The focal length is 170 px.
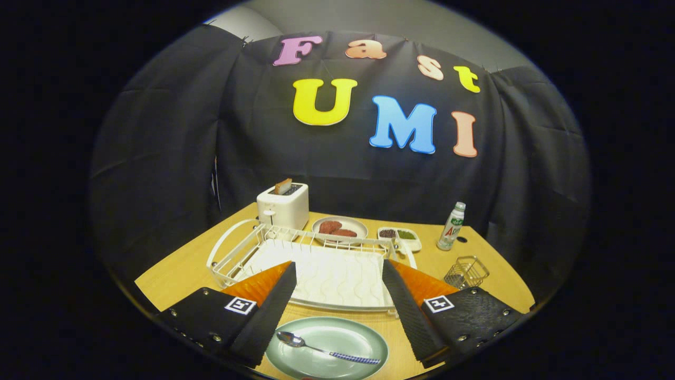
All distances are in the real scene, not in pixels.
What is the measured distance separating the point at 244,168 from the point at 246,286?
895 mm

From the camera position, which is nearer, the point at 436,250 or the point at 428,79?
the point at 436,250

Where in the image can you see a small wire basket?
(466, 271)

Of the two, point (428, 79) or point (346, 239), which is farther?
point (428, 79)

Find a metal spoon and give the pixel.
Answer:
(316, 348)

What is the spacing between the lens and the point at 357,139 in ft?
2.57

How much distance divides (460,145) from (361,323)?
1024 mm

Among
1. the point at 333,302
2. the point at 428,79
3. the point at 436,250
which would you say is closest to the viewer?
the point at 333,302

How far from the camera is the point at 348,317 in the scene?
263 millimetres

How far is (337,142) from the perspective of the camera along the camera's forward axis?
0.79 meters

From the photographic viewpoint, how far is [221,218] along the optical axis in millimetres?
907

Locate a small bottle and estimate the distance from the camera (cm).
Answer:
(451, 227), 51.0 cm

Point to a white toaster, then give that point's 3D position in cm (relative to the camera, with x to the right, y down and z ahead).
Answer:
(283, 206), at (-16.6, 3.0, 47.4)

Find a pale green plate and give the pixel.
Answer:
(337, 338)

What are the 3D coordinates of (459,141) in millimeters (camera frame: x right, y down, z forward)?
(661, -360, 763)

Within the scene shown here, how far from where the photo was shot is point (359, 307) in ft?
0.90

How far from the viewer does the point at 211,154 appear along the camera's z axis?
74.2 centimetres

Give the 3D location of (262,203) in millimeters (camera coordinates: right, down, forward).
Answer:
(-234, 24, 473)

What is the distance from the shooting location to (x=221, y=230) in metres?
0.54

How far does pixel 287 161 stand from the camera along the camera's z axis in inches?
31.91

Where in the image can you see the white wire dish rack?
(316, 269)

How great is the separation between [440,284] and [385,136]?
0.81 m

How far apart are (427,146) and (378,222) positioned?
0.51 meters
